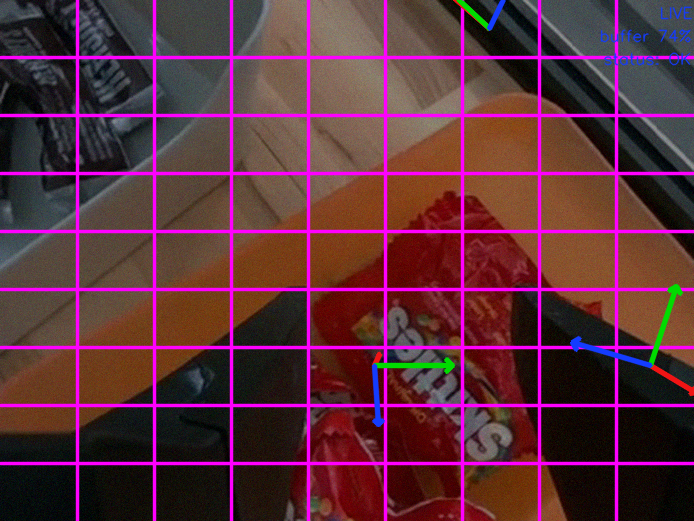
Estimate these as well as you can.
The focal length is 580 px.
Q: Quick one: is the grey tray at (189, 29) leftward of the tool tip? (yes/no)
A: Yes.
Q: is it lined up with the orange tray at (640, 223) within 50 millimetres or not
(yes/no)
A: No.
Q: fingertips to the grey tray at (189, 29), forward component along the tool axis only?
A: 135 millimetres.
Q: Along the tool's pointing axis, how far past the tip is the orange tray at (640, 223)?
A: 72 millimetres.
